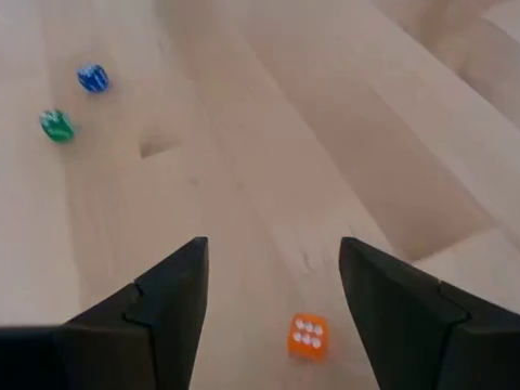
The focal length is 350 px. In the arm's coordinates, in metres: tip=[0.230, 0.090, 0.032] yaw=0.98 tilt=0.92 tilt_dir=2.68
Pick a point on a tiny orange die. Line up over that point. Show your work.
Tiny orange die: at (308, 335)
Where the gripper would land: (289, 296)
Offset right in the picture ≈ 0.007 m
Offset up in the picture ≈ -0.017 m
Picture right, in the arm's axes = (cos(yaw), sin(yaw)) = (cos(0.98), sin(0.98)) = (0.557, 0.830)
Picture up, in the arm's axes = (-sin(yaw), cos(yaw)) = (-0.830, 0.557)
Move = offset right × picture right + offset up × picture up = 0.007 × (0.557, 0.830) + (-0.017) × (-0.830, 0.557) = (0.018, -0.004) m
Goal = tip + move = (0.230, 0.090) + (0.018, -0.004) = (0.248, 0.086) m
Distance to move = √(0.018² + (-0.004)²) = 0.018 m
Lined up already (within 0.02 m)? 0.018 < 0.02, so yes
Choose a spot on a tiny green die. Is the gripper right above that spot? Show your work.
Tiny green die: at (56, 126)
Where the gripper would land: (289, 296)
Offset right in the picture ≈ -0.135 m
Offset up in the picture ≈ 0.104 m
Picture right, in the arm's axes = (cos(yaw), sin(yaw)) = (cos(0.98), sin(0.98)) = (0.557, 0.830)
Picture up, in the arm's axes = (-sin(yaw), cos(yaw)) = (-0.830, 0.557)
Move = offset right × picture right + offset up × picture up = -0.135 × (0.557, 0.830) + 0.104 × (-0.830, 0.557) = (-0.162, -0.054) m
Goal = tip + move = (0.230, 0.090) + (-0.162, -0.054) = (0.068, 0.036) m
Distance to move = √((-0.162)² + (-0.054)²) = 0.171 m
Lined up (within 0.02 m)? 0.171 ≥ 0.02, so no
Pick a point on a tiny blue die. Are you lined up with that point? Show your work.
Tiny blue die: at (93, 79)
Where the gripper would land: (289, 296)
Offset right in the picture ≈ -0.121 m
Offset up in the picture ≈ 0.144 m
Picture right, in the arm's axes = (cos(yaw), sin(yaw)) = (cos(0.98), sin(0.98)) = (0.557, 0.830)
Picture up, in the arm's axes = (-sin(yaw), cos(yaw)) = (-0.830, 0.557)
Move = offset right × picture right + offset up × picture up = -0.121 × (0.557, 0.830) + 0.144 × (-0.830, 0.557) = (-0.187, -0.020) m
Goal = tip + move = (0.230, 0.090) + (-0.187, -0.020) = (0.043, 0.070) m
Distance to move = √((-0.187)² + (-0.020)²) = 0.188 m
Lined up (within 0.02 m)? 0.188 ≥ 0.02, so no
